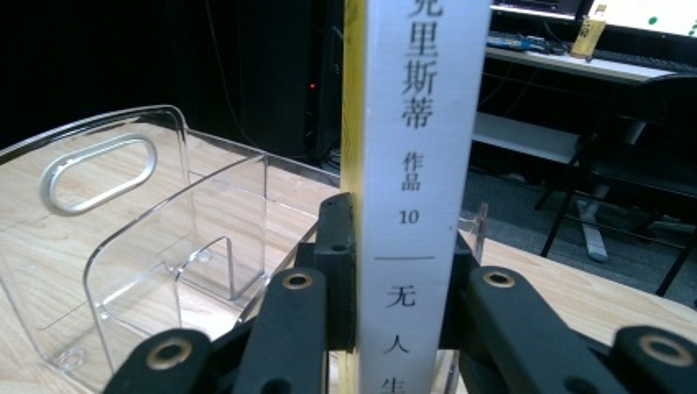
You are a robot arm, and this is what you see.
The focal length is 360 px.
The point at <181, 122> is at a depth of 11 inches.
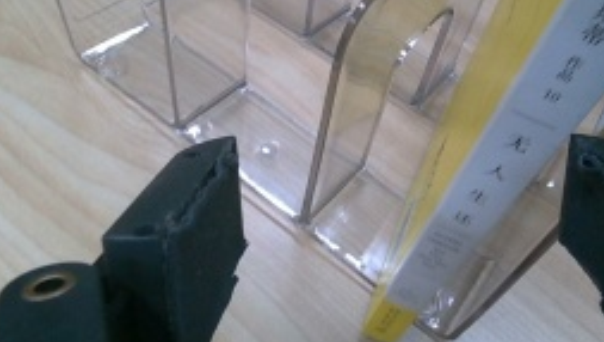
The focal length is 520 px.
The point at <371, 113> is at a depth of 8 inches.
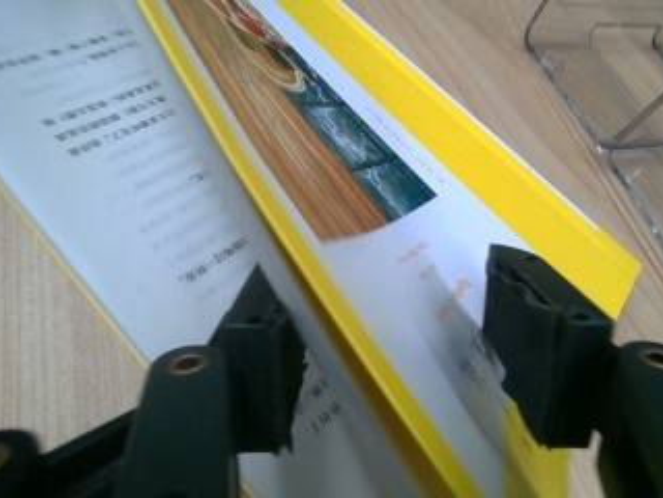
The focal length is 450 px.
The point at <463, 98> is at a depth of 8 inches.
